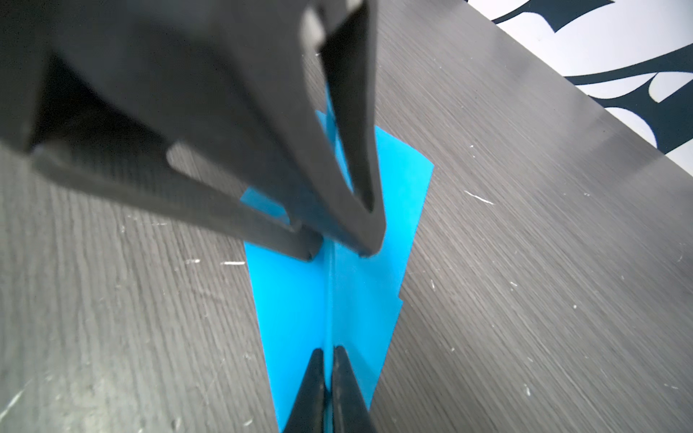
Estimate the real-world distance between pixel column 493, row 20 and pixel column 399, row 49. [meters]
0.307 m.
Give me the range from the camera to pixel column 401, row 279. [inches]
5.2 in.
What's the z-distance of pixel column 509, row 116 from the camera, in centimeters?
25.9 cm.
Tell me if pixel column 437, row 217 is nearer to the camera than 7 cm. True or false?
False.
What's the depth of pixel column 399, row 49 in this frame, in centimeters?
28.0 cm.
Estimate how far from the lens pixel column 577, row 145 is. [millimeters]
262 mm.
